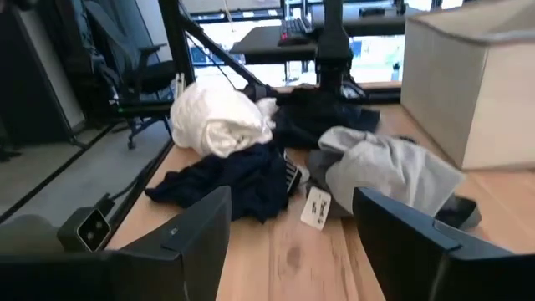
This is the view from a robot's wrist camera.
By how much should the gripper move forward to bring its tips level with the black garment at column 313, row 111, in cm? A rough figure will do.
~42cm
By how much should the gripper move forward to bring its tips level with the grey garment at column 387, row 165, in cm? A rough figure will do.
~18cm
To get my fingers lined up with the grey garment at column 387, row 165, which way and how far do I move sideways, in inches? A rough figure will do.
4in to the right
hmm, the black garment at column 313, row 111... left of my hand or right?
Right
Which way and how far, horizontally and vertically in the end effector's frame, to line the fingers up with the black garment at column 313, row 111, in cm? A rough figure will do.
6cm to the right / 6cm down
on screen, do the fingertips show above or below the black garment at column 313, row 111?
Below
